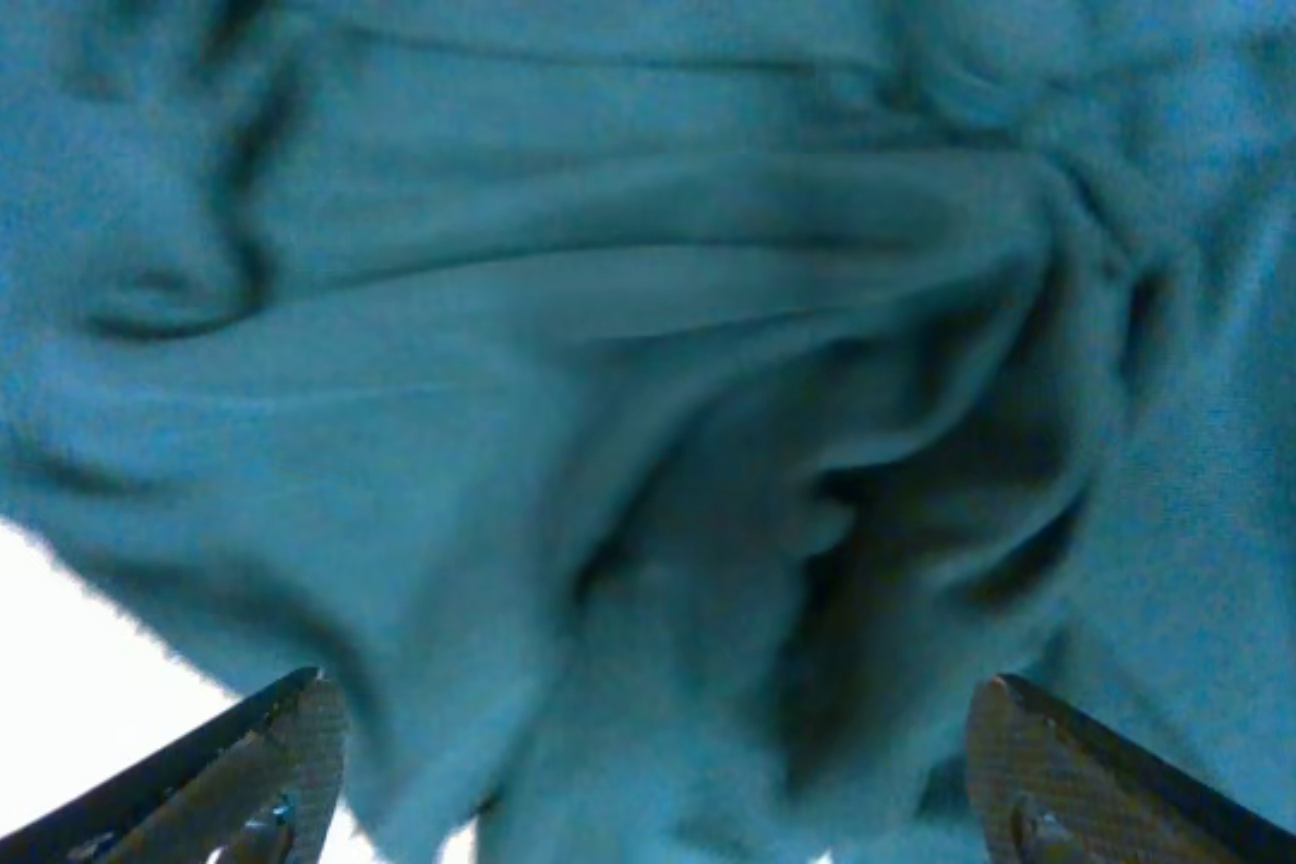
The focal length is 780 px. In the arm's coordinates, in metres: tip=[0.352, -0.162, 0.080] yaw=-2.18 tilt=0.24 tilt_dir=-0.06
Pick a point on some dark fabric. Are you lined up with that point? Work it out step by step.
Dark fabric: at (646, 373)
Spot straight below the gripper: (704, 498)
Offset right in the picture ≈ -0.014 m
Offset up in the picture ≈ 0.028 m
Picture right, in the arm's axes = (cos(yaw), sin(yaw)) = (cos(-2.18), sin(-2.18)) = (-0.572, -0.820)
Picture up, in the arm's axes = (-sin(yaw), cos(yaw)) = (0.820, -0.572)
Move = offset right × picture right + offset up × picture up = -0.014 × (-0.572, -0.820) + 0.028 × (0.820, -0.572) = (0.031, -0.005) m
Target = tip + move = (0.352, -0.162) + (0.031, -0.005) = (0.383, -0.167) m
Distance to move = √(0.031² + (-0.005)²) = 0.031 m
Lined up (within 0.02 m)? 0.031 ≥ 0.02, so no
